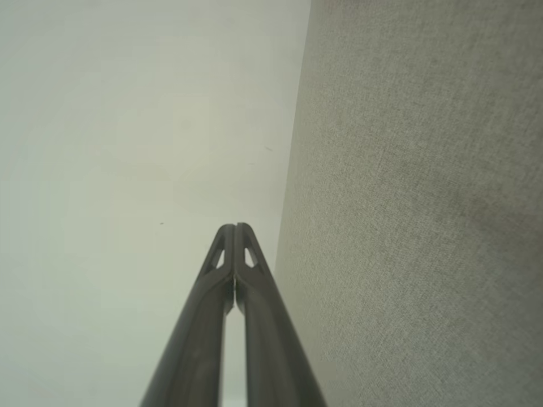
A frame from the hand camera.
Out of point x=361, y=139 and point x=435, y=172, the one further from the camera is point x=361, y=139.
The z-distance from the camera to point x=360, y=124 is 250 mm.
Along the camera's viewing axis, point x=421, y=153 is 183 mm out.
